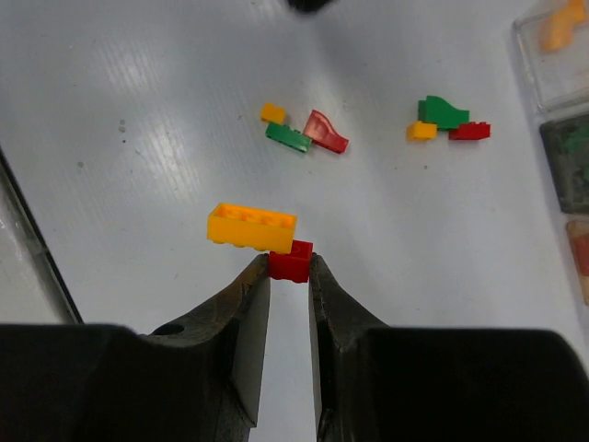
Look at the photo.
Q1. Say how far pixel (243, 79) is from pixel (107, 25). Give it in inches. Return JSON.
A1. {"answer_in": 3.9}

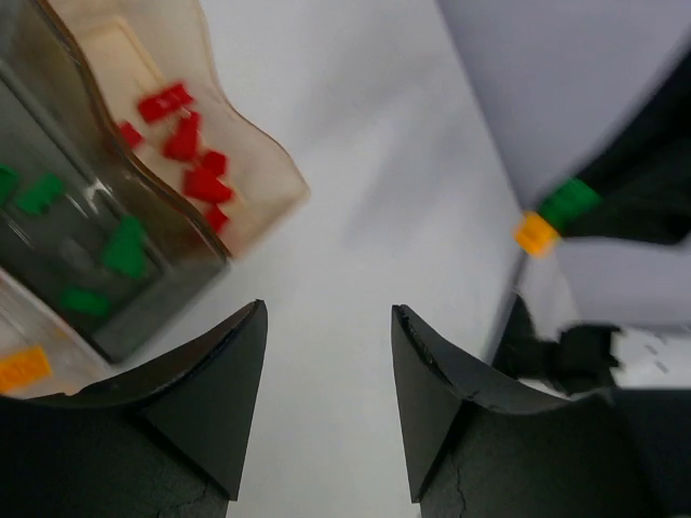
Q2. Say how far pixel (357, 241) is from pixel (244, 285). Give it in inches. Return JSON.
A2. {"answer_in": 5.4}

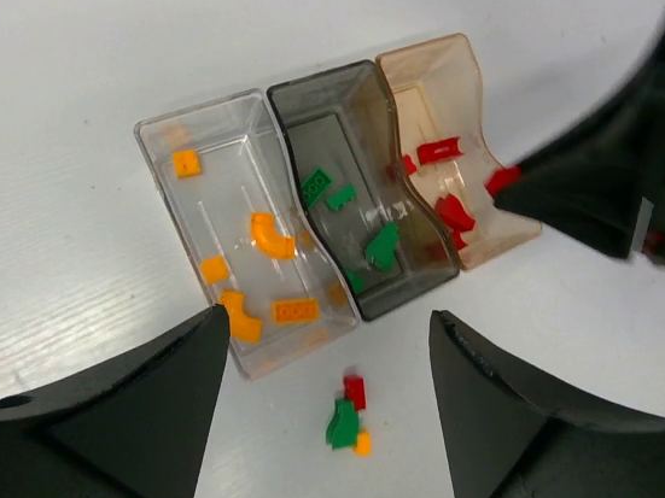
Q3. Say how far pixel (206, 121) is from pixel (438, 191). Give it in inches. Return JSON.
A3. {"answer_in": 7.7}

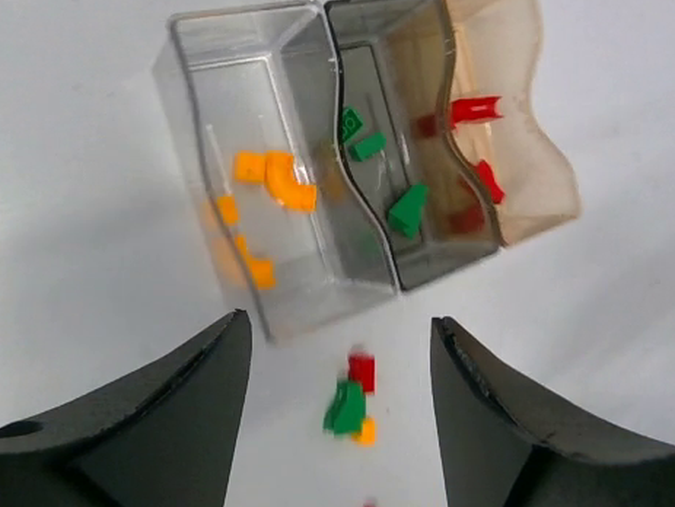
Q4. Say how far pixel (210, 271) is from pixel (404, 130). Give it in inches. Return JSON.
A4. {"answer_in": 6.4}

